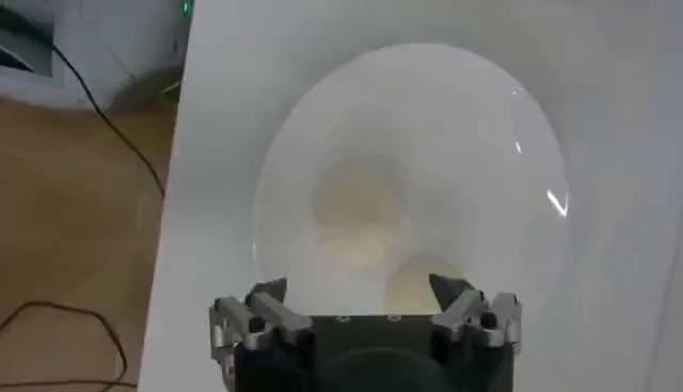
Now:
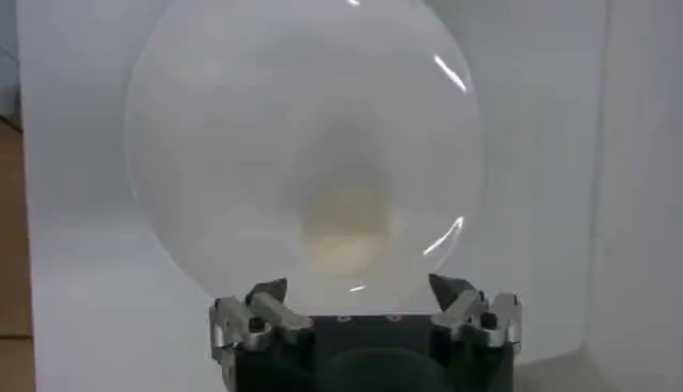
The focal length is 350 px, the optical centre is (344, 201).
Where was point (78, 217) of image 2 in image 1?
[198, 258]
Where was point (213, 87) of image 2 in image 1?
[333, 158]
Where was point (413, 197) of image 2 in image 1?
[491, 278]
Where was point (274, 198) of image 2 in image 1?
[366, 263]
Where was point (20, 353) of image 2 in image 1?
[71, 324]
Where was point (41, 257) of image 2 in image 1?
[162, 288]
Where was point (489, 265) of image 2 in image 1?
[550, 351]
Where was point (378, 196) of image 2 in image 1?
[458, 272]
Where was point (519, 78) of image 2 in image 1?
[609, 174]
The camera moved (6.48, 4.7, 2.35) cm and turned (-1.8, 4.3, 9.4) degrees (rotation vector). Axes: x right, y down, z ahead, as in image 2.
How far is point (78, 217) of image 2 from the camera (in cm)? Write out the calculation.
Match in image 1: (198, 258)
Lens distortion: small
Without the rotation = (198, 258) rotated by (1.8, -4.3, -9.4) degrees = (178, 274)
Shift in x = 178 - 78 = 100 px
Pixels from centre = 178 - 344 = -166 px
Depth = (focal length * move right - pixels from centre * move ahead) / shift = (350 * 6.48 - (-166) * 2.35) / 100 = (2268 - (-390.1)) / 100 = 2658.1 / 100 = 26.6 cm
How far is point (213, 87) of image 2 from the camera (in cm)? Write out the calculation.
Match in image 1: (333, 158)
Lens distortion: small
Without the rotation = (333, 158) rotated by (1.8, -4.3, -9.4) degrees = (299, 151)
Shift in x = 299 - 213 = 86 px
Pixels from centre = 299 - 344 = -45 px
Depth = (focal length * move right - pixels from centre * move ahead) / shift = (350 * 6.48 - (-45) * 2.35) / 86 = (2268 - (-105.75)) / 86 = 2373.75 / 86 = 27.6 cm
